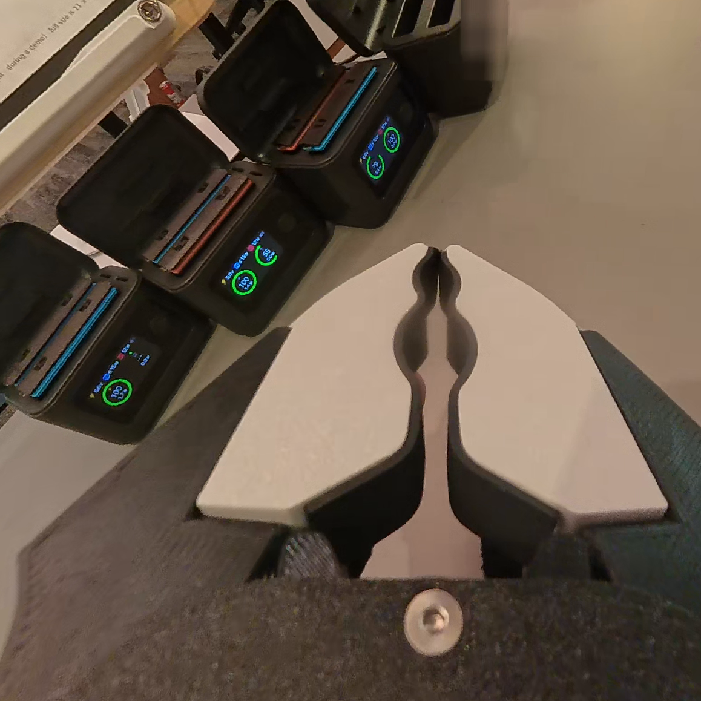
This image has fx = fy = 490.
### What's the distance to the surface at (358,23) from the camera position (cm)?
23.2 cm

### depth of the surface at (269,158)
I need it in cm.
24.2 cm

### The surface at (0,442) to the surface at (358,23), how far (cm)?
32.4 cm

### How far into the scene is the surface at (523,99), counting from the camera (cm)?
23.5 cm

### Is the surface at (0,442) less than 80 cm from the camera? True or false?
true

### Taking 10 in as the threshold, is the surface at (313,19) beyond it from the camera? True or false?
true

